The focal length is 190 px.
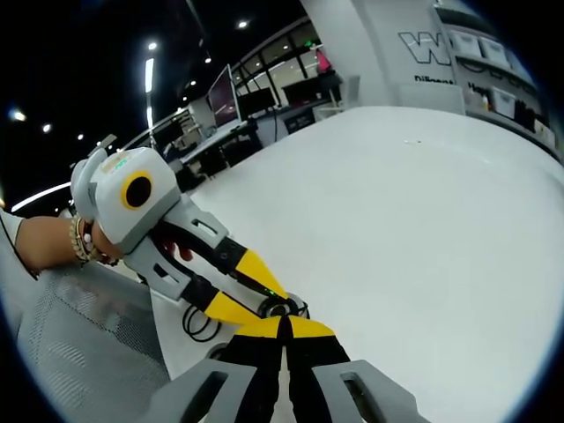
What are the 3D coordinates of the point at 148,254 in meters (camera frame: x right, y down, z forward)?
(-0.109, 0.024, 0.119)

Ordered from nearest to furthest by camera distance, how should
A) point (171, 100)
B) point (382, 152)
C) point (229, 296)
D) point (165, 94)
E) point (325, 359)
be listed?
1. point (325, 359)
2. point (229, 296)
3. point (382, 152)
4. point (165, 94)
5. point (171, 100)

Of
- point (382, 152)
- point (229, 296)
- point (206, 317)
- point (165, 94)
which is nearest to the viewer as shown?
point (229, 296)

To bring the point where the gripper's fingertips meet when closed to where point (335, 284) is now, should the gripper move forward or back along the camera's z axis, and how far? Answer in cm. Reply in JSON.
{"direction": "forward", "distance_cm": 3.2}

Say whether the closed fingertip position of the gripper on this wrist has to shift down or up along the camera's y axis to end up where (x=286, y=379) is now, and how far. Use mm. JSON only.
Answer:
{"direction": "down", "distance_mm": 55}

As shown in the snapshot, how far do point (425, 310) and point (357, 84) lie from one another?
2.108 metres

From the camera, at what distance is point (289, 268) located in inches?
7.47

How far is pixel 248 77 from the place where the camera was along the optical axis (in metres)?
3.212

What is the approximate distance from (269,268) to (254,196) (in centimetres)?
18.2

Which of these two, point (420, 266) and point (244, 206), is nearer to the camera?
point (420, 266)

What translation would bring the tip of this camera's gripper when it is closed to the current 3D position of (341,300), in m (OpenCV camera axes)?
(0.044, 0.003, 0.018)

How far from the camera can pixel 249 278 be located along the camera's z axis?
13.6cm

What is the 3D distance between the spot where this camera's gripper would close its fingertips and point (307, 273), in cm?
5.7

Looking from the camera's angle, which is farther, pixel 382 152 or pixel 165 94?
pixel 165 94

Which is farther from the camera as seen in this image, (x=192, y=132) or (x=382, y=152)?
(x=192, y=132)

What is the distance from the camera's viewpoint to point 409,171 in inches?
9.67

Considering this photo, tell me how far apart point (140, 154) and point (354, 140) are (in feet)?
1.495

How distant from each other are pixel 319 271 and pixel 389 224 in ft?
0.318

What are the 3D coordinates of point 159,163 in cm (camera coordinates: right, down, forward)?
(-9.2, -4.5, 11.0)

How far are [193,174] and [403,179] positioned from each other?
3.688m

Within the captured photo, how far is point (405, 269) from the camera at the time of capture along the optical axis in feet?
0.458

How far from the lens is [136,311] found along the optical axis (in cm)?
19.3

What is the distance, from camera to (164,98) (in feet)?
10.008

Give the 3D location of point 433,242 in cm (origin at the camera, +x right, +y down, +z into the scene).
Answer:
(15.1, 1.9, 14.4)

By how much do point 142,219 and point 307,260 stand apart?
0.158 metres

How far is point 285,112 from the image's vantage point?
71.11 inches

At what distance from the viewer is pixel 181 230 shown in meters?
0.143
